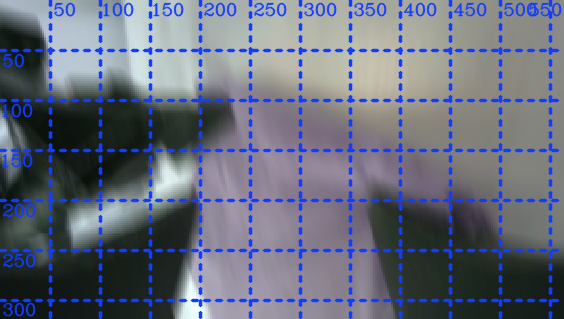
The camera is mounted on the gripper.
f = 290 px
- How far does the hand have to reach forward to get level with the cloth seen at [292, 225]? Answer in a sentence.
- The forward distance from the fingertips along the gripper's axis to the cloth seen at [292, 225] is 0.010 metres.
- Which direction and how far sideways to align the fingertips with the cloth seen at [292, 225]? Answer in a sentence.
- The sideways correction needed to align the end effector with the cloth seen at [292, 225] is 0.006 metres to the right.
